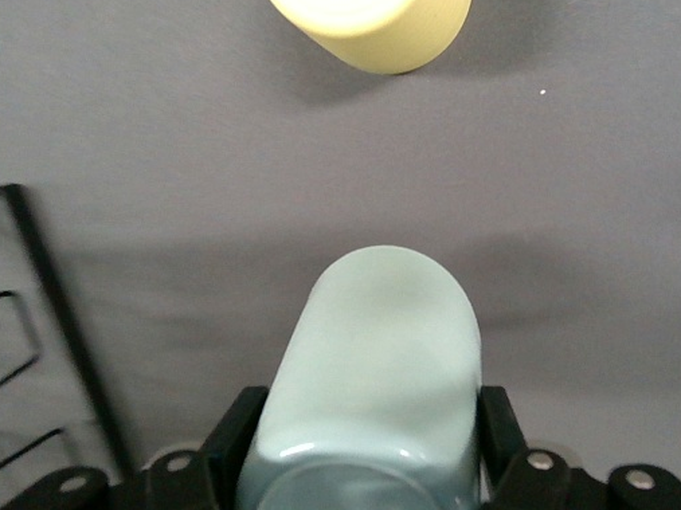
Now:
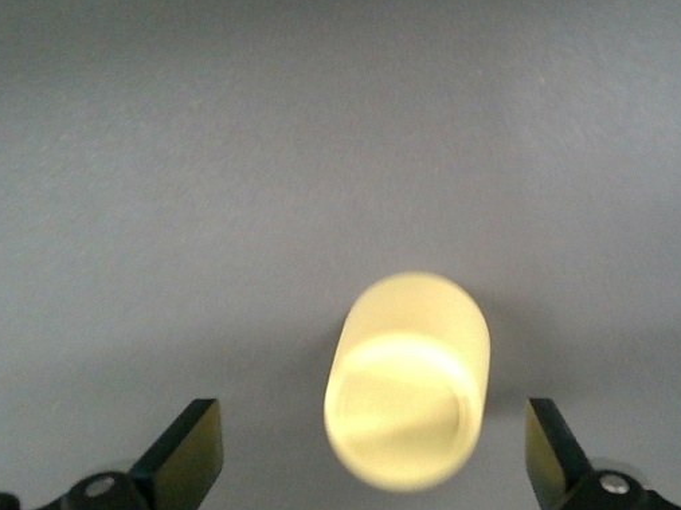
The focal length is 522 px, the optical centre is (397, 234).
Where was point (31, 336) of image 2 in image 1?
out of view
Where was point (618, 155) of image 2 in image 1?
out of view
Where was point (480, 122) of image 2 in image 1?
out of view
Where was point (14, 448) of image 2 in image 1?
out of view
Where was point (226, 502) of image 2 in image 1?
[175, 156]
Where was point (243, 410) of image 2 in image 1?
[193, 49]
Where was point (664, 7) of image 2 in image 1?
out of view
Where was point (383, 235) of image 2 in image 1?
out of view
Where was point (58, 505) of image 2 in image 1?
on the gripper
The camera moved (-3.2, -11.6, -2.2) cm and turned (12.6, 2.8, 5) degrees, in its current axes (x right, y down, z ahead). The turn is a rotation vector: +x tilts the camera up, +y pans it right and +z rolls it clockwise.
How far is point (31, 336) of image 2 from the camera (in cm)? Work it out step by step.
Match in image 1: out of view, so can't triangulate
Depth ≈ 27.7 cm
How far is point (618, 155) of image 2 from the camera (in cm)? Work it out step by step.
Match in image 1: out of view, so can't triangulate
Depth ≈ 25.6 cm
